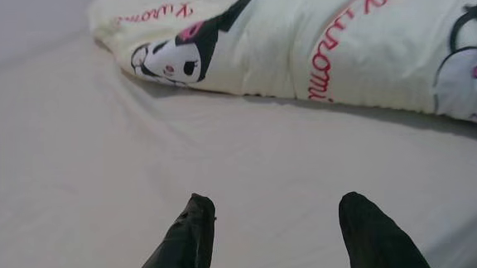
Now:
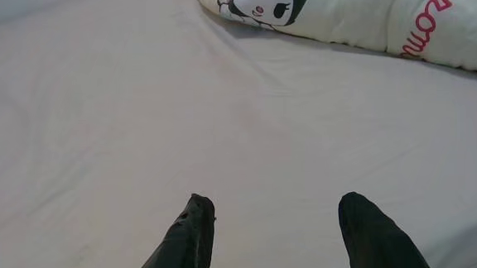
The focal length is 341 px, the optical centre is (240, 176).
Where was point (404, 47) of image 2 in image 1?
[310, 90]
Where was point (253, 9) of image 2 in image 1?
[164, 69]
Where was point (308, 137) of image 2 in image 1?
[227, 192]
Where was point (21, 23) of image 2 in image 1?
out of view
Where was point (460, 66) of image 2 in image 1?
[362, 103]
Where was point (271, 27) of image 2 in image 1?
[185, 85]
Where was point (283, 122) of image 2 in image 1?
[202, 178]
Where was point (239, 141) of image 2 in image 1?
[158, 206]
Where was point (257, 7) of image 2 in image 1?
[168, 67]
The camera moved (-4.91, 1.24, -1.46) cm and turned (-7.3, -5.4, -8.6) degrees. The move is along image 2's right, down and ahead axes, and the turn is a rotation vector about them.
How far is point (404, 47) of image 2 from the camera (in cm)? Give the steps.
Same point in image 1: (310, 90)
Lens distortion: small
Without the rotation = (310, 90) rotated by (7.3, 5.4, 8.6) degrees = (364, 54)
Disparity in x = 364 − 404 = -40 px
Pixels from centre = 364 − 240 = 124 px
Depth = (focal length × move right − pixels from centre × move ahead) ÷ disparity = (341 × (-4.91) − 124 × (-1.46)) ÷ (-40) = (-1674.31 − (-181.04)) ÷ (-40) = -1493.27 ÷ (-40) = 37.3 cm
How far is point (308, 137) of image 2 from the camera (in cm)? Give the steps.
Same point in image 1: (227, 192)
Lens distortion: small
Without the rotation = (227, 192) rotated by (7.3, 5.4, 8.6) degrees = (260, 149)
Disparity in x = 260 − 308 = -48 px
Pixels from centre = 260 − 240 = 20 px
Depth = (focal length × move right − pixels from centre × move ahead) ÷ disparity = (341 × (-4.91) − 20 × (-1.46)) ÷ (-48) = (-1674.31 − (-29.2)) ÷ (-48) = -1645.11 ÷ (-48) = 34.3 cm
